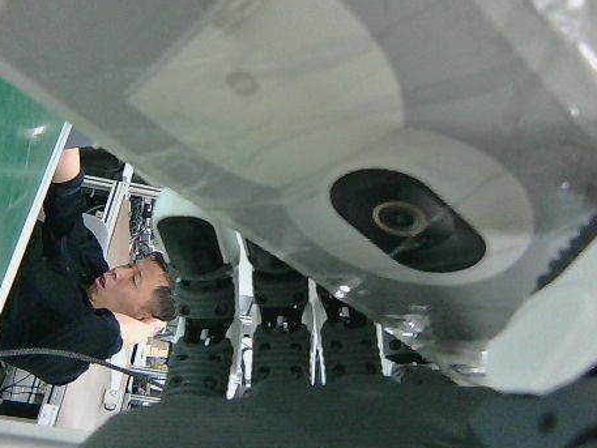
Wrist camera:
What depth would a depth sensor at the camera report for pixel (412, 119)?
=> The camera is separated from pixel (412, 119) by 10.9 cm.
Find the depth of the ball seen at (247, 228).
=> No ball in view, so I can't say.
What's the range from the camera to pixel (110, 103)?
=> The distance between the lens and pixel (110, 103) is 11.7 cm.
